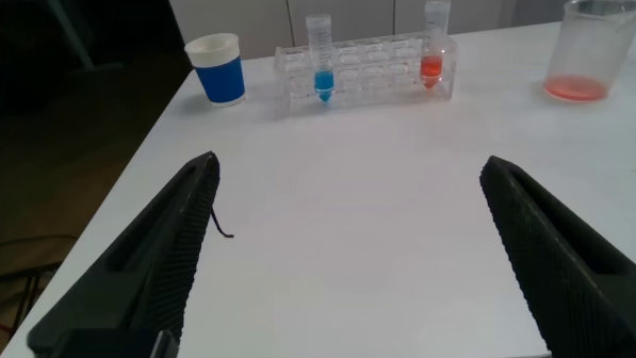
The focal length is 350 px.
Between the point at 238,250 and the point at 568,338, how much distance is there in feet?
0.905

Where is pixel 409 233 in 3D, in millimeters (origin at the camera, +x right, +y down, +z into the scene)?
(82, 49, 309)

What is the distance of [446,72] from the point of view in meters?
0.455

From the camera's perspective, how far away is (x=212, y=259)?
12.34 inches

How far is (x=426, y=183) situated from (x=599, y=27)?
0.860 ft

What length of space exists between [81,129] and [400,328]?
2.583 m

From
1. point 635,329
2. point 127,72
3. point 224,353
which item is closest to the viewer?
point 635,329

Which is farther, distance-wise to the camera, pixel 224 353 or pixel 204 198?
pixel 224 353

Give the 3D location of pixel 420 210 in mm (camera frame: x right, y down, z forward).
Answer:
(97, 30, 327)

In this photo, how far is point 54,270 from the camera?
43.14 inches

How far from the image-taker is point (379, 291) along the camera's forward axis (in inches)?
10.67

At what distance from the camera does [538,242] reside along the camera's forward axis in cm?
8.7

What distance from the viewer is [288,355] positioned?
0.242 meters

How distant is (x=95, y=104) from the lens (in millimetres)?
2477

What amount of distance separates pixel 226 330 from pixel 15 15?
3.309 meters

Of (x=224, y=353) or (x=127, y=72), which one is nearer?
(x=224, y=353)

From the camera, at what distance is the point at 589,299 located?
0.228 feet

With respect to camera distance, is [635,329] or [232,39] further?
[232,39]

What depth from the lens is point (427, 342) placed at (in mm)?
238

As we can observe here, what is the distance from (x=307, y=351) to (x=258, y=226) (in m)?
0.131

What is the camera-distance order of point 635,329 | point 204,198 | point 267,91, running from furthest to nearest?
point 267,91, point 204,198, point 635,329

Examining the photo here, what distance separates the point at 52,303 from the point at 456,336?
330mm

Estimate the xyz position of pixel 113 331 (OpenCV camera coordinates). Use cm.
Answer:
(-3.6, 2.7, 6.1)
